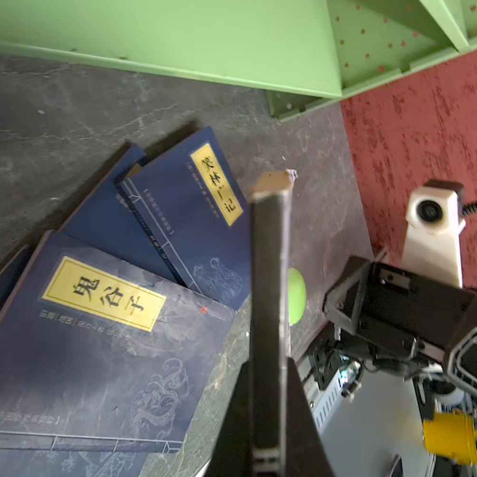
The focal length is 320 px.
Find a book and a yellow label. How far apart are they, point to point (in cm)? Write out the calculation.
Book: pixel (87, 373), depth: about 24.5 cm
Yellow label: pixel (85, 288), depth: about 24.6 cm
Gap across the image: about 6.1 cm
Depth gap = 24.6 - 24.5 = 0.1 cm
Straight-line distance = sqrt(gap across the image^2 + depth gap^2) = sqrt(6.1^2 + 0.1^2) = 6.1 cm
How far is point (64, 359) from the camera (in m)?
0.234
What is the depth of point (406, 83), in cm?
71.1
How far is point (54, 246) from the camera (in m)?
0.234
